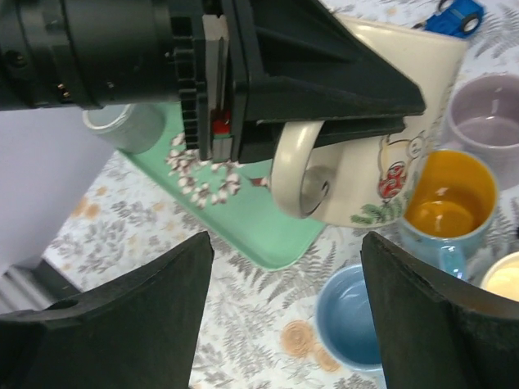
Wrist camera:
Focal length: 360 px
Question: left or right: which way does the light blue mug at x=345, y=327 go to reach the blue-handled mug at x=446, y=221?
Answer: right

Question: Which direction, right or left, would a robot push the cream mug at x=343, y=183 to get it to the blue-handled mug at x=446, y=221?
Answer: right

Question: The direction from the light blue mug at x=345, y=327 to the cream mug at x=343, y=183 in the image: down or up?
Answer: up

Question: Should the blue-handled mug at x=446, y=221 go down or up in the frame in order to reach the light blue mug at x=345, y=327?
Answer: down

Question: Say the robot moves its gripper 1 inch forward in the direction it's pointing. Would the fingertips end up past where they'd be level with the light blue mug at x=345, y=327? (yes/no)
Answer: no

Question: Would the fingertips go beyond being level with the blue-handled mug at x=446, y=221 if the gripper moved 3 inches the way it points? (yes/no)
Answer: no

